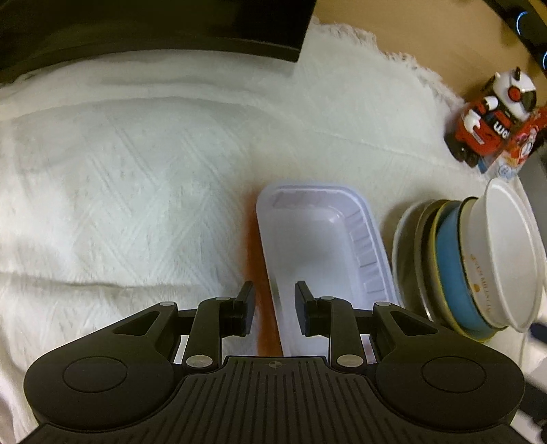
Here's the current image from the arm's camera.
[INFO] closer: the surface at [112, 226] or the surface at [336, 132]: the surface at [112, 226]
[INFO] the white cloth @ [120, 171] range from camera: 199 millimetres
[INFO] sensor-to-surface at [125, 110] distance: 210 millimetres
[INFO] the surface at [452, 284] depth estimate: 165 millimetres
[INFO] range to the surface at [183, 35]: 200 millimetres
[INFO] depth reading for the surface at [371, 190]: 298 millimetres
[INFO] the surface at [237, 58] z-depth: 259 millimetres
